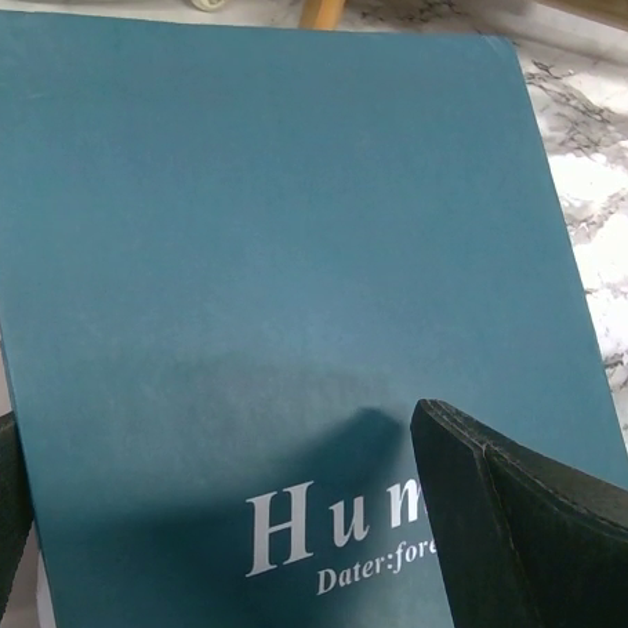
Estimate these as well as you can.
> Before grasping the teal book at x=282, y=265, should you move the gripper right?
Yep
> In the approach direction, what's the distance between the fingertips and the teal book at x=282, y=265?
Along where the gripper points, the separation between its tips and the teal book at x=282, y=265 is 27 mm.
